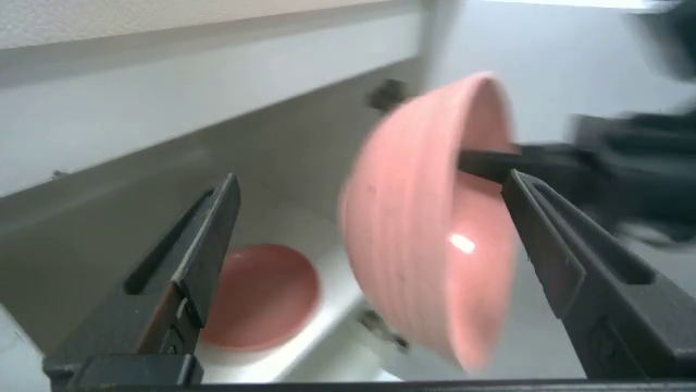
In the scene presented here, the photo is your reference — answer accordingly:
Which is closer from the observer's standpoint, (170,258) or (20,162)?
(170,258)

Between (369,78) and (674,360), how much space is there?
0.326m

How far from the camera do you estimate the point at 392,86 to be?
1.110ft

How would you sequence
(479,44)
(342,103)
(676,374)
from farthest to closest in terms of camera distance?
1. (342,103)
2. (479,44)
3. (676,374)

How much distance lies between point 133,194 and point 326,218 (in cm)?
32.4

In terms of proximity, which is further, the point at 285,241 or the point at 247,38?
the point at 285,241

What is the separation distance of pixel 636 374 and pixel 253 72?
0.574 feet

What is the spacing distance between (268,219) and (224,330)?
19.4 cm

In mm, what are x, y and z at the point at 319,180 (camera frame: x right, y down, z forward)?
(-37, -27, 478)

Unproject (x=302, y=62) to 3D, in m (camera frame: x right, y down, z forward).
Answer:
(-0.024, -0.076, 0.195)

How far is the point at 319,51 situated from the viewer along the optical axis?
0.656ft

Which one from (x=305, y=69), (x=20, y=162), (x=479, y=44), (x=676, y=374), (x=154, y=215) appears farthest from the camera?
(x=154, y=215)

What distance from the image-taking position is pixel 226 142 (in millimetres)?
609

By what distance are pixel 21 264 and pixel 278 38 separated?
1.596ft

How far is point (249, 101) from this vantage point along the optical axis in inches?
7.19

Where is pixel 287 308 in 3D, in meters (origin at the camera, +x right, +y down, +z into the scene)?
(-0.066, 0.123, 0.400)

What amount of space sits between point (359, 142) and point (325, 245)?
0.166m

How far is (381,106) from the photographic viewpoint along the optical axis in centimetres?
35.8

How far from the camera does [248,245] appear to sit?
1.604 feet

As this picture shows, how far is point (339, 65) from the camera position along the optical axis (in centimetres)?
22.2

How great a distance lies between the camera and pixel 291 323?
1.256ft

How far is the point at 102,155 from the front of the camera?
0.454 feet
